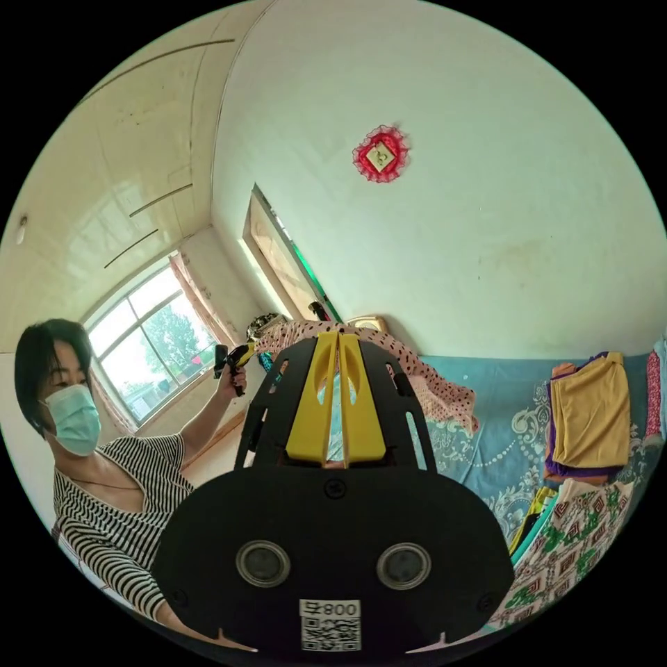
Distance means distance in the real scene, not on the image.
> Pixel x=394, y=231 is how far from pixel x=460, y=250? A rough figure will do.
~13 in
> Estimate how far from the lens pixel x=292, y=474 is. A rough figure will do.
~2 in
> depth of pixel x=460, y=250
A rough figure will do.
~26 in
